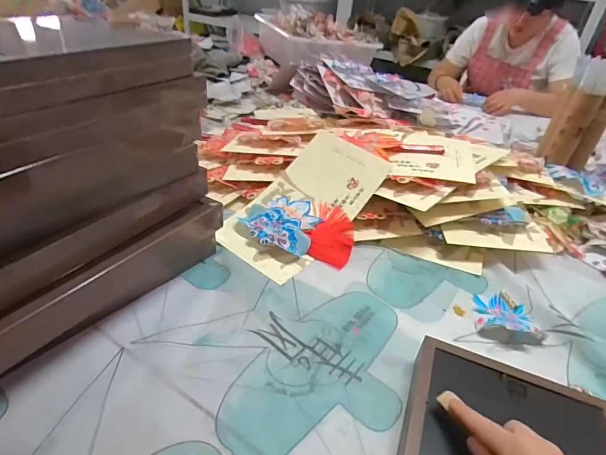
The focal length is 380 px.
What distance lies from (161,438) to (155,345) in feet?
0.391

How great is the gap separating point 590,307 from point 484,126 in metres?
0.853

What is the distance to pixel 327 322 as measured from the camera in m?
0.525

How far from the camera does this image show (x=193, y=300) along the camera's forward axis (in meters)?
0.538

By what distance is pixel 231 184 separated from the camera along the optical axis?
0.769 m

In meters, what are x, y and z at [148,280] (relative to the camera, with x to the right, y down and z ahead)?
(-0.212, 0.073, 0.528)

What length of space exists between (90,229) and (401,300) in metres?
0.430

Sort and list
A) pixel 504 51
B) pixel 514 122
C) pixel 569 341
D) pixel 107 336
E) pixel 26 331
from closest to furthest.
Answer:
pixel 26 331
pixel 107 336
pixel 569 341
pixel 514 122
pixel 504 51

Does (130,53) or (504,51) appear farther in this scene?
(504,51)

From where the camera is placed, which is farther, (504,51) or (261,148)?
(504,51)

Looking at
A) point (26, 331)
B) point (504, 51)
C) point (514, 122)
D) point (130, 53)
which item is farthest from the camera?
point (504, 51)

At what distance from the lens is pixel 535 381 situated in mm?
419

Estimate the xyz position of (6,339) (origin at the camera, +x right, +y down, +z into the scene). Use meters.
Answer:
(-0.280, 0.106, 0.363)

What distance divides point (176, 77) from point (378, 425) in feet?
1.544

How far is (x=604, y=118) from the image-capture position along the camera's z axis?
2.874 ft

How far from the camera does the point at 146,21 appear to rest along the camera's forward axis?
1937 mm

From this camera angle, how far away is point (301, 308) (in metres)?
0.542

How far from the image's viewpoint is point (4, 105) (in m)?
0.339

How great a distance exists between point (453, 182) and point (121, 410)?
23.98 inches

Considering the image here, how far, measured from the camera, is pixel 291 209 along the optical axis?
0.690 meters

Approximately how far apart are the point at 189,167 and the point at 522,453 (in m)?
0.493

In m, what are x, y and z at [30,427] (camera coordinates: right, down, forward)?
(-0.266, 0.195, 0.374)

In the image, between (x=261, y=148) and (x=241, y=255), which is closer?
(x=241, y=255)
